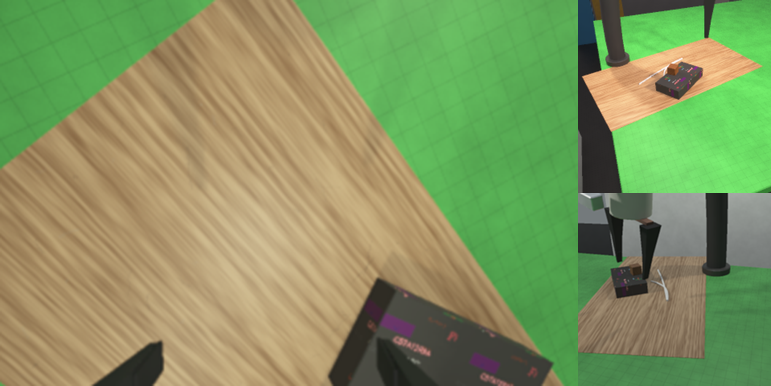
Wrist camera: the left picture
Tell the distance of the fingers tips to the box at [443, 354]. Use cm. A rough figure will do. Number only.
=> 16
